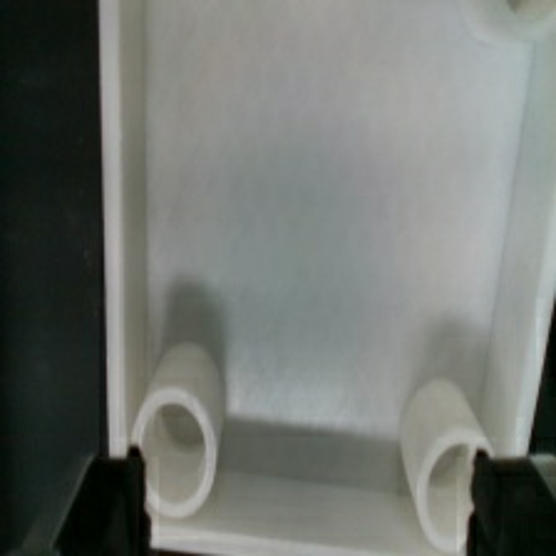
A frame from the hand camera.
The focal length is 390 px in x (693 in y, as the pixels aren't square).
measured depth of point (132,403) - 15.5 centimetres.
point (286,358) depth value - 17.2 centimetres.
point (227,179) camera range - 15.9 centimetres.
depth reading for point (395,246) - 16.5 centimetres.
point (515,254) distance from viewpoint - 16.0 centimetres.
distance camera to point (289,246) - 16.4 centimetres.
